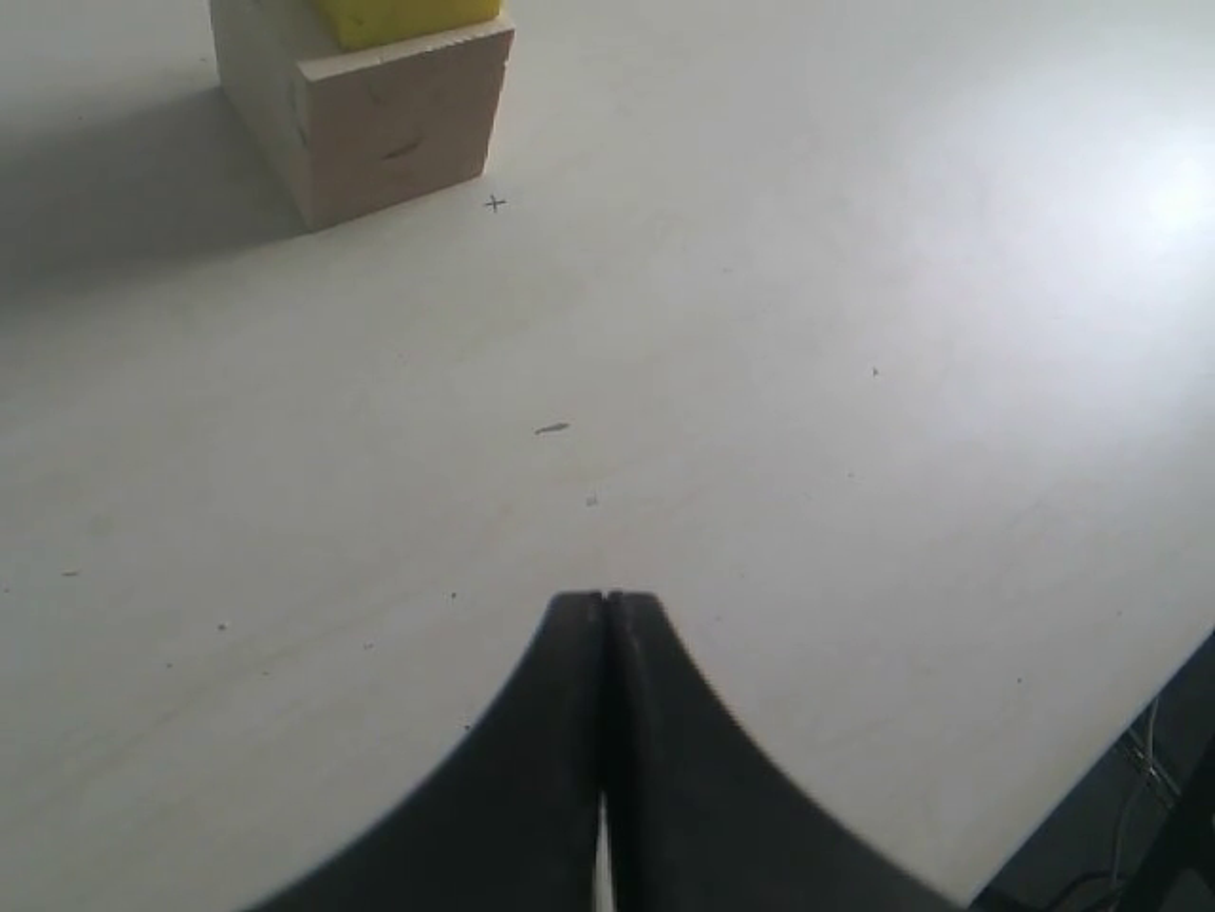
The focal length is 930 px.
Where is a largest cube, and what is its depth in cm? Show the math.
Location: (399, 124)
Edges: (238, 114), (494, 114)
Span in the image = 494 - 238 = 256 px
Physical span ≈ 10.1 cm
Depth = focal length * physical span / span in the image = 930 * 10.1 / 256 = 36.7 cm
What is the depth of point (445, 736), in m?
0.295
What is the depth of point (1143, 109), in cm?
53.7
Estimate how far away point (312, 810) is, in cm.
27.8
